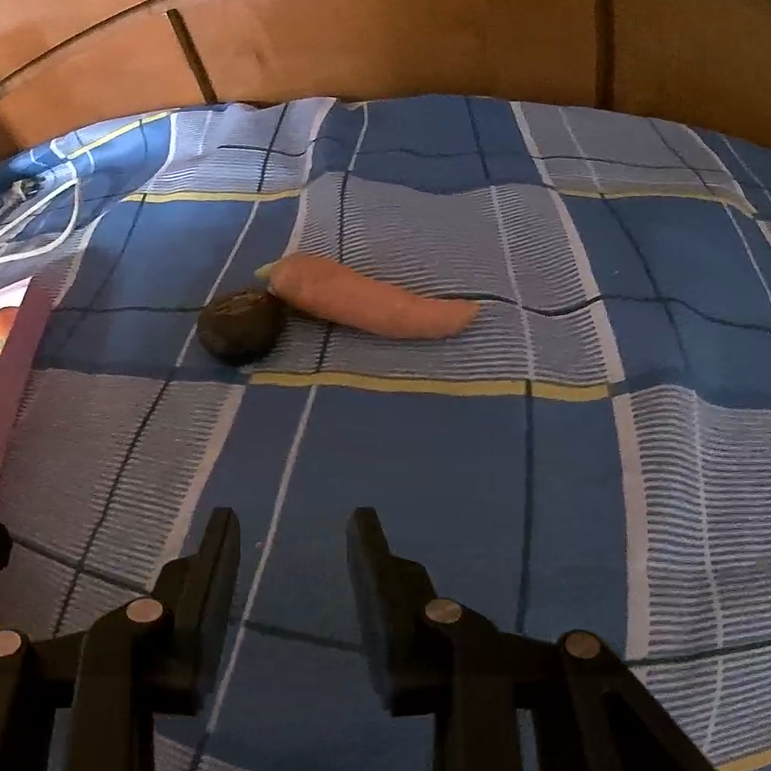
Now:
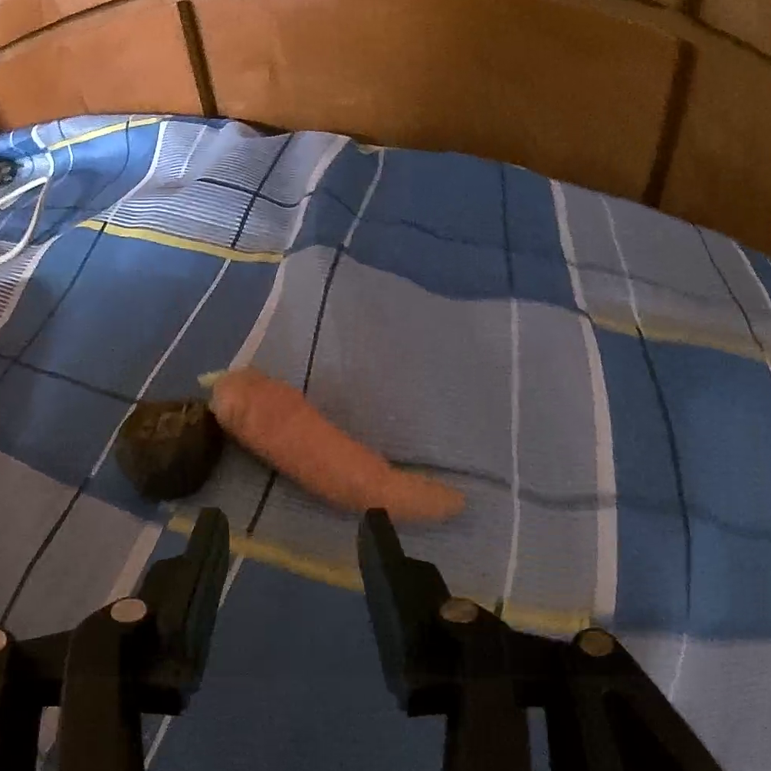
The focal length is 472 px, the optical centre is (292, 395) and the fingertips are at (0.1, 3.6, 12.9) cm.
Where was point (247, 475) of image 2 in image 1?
[308, 334]
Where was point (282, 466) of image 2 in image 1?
[335, 317]
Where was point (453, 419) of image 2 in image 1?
[460, 268]
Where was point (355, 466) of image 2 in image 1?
[391, 298]
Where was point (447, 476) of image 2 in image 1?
[462, 300]
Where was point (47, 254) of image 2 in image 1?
[97, 227]
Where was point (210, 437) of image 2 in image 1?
[273, 310]
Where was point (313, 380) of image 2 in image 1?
[346, 257]
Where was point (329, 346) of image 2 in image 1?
[353, 235]
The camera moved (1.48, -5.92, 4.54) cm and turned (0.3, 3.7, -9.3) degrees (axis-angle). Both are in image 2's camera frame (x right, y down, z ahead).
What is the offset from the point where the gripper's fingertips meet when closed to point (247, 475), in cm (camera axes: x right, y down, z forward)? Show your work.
Match in image 1: (308, 334)
Lens distortion: small
Corrected for the turn = (308, 334) rotated by (-0.3, -3.7, 9.3) degrees = (287, 337)
Parallax in y = 337 - 475 = -138 px
Pixels from centre = 337 - 395 = -58 px
Depth = (focal length * move down - pixels from centre * move ahead) / parallax = (472 * (-5.92) - (-58) * 4.54) / (-138) = (-2794.24 - (-263.32)) / (-138) = -2530.92 / (-138) = 18.3 cm
Right of the camera = (x - centre x) * depth / focal length = (247 - 292) * 18.3 / 472 = -1.7 cm
Down from the camera = (y - centre y) * depth / focal length = (475 - 395) * 18.3 / 472 = 3.1 cm
From the fingertips = (right, down, depth) - fingertips = (-1.7, 3.1, 18.3) - (0.1, 3.6, 12.9) = (-1.8, -0.5, 5.4) cm
Would closing now pinch that exact spot? no
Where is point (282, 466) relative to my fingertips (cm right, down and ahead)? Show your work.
Match in image 1: (335, 317)
Lens distortion: small
Corrected for the turn = (335, 317) rotated by (-0.3, -3.7, 9.3) degrees = (316, 325)
Parallax in y = 325 - 466 = -141 px
Pixels from centre = 325 - 395 = -70 px
Depth = (focal length * move down - pixels from centre * move ahead) / parallax = (472 * (-5.92) - (-70) * 4.54) / (-141) = (-2794.24 - (-317.8)) / (-141) = -2476.44 / (-141) = 17.6 cm
Right of the camera = (x - centre x) * depth / focal length = (282 - 292) * 17.6 / 472 = -0.4 cm
Down from the camera = (y - centre y) * depth / focal length = (466 - 395) * 17.6 / 472 = 2.6 cm
From the fingertips = (right, down, depth) - fingertips = (-0.4, 2.6, 17.6) - (0.1, 3.6, 12.9) = (-0.5, -1.0, 4.7) cm
Would closing now pinch that exact spot? no
